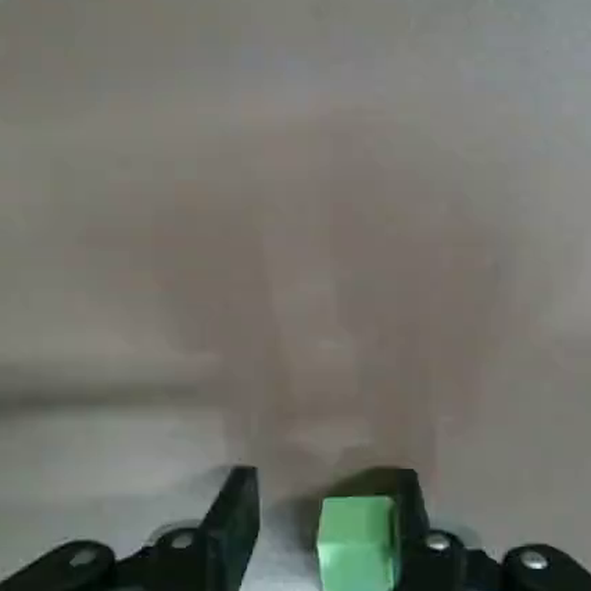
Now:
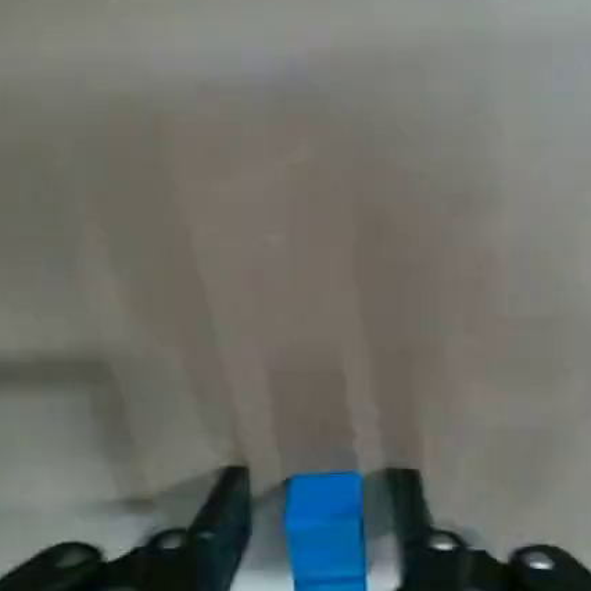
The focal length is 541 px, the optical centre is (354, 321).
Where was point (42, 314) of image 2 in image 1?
[115, 405]
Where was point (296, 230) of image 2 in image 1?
[340, 338]
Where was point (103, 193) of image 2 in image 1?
[171, 305]
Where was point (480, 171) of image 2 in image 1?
[509, 287]
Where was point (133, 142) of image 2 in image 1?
[198, 262]
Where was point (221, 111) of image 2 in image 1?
[275, 237]
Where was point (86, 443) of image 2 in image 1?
[150, 516]
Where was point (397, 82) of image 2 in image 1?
[433, 211]
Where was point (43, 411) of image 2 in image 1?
[113, 488]
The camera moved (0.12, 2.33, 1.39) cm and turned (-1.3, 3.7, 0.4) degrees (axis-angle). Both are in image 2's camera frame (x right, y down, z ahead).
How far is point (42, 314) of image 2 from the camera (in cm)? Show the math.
In image 1: (115, 405)
Lens distortion: small
With the camera's turn undone = (115, 405) rotated by (1.3, -3.7, -0.4) degrees = (73, 397)
Parallax in y = 397 − 314 = 83 px
Pixels from centre = 397 − 321 = 76 px
Depth = (focal length × move down − pixels from centre × move ahead) / parallax = (541 × 2.33 − 76 × 1.39) / 83 = (1260.53 − 105.64) / 83 = 1154.89 / 83 = 13.9 cm
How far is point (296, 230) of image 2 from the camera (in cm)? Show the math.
In image 1: (340, 338)
Lens distortion: small
With the camera's turn undone = (340, 338) rotated by (1.3, -3.7, -0.4) degrees = (305, 326)
Parallax in y = 326 − 230 = 96 px
Pixels from centre = 326 − 321 = 5 px
Depth = (focal length × move down − pixels from centre × move ahead) / parallax = (541 × 2.33 − 5 × 1.39) / 96 = (1260.53 − 6.95) / 96 = 1253.58 / 96 = 13.1 cm
